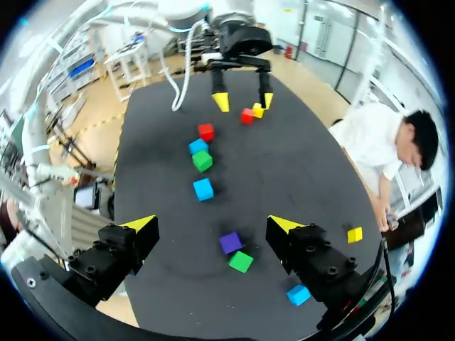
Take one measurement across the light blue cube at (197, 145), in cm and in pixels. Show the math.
True span ~ 4.1 cm
Opposite edges: (189, 147), (207, 144)
Span in the image = sqrt((207 - 189)**2 + (147 - 144)**2) = 18 px
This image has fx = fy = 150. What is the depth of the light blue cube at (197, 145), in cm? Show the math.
Distance from the camera = focal length * true span / span in the image = 150 * 4.1 / 18 = 34.2 cm
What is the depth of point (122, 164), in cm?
33.0
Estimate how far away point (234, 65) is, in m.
0.240
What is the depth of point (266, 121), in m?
0.419
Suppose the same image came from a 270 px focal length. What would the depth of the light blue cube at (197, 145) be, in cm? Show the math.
Distance from the camera = focal length * true span / span in the image = 270 * 4.1 / 18 = 61.5 cm
